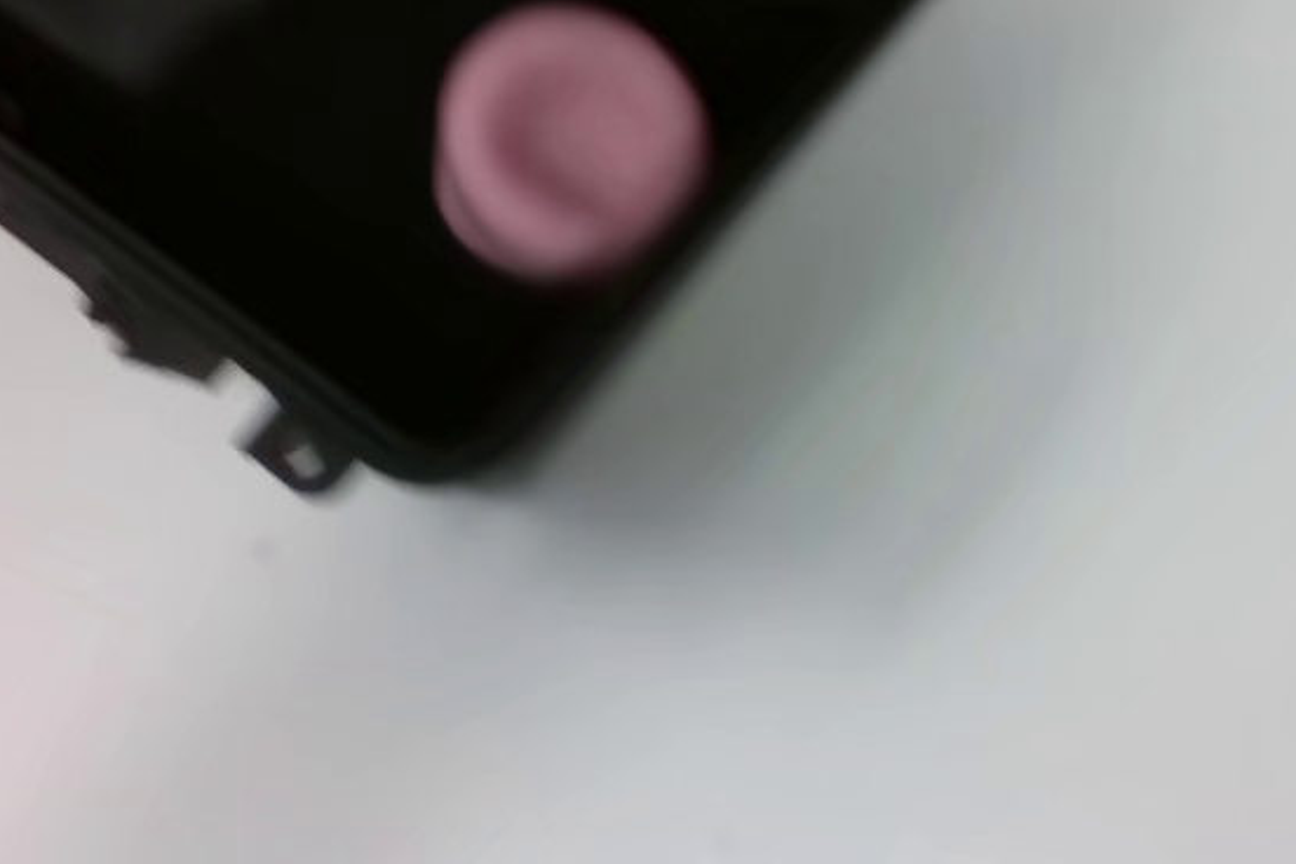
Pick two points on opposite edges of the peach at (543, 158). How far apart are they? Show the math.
Physical size: about 6.1 cm
Endpoints: (462, 240), (658, 44)
Size in pixels = sqrt((658 - 462)^2 + (240 - 44)^2) = 277 px
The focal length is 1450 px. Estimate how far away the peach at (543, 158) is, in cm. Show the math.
Distance = focal length * physical size / size in pixels = 1450 * 6.1 / 277 = 31.9 cm
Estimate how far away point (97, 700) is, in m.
0.327
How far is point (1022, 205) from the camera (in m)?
0.339
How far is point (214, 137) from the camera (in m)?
0.337
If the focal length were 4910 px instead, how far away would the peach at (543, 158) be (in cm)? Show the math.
Distance = focal length * physical size / size in pixels = 4910 * 6.1 / 277 = 108.1 cm
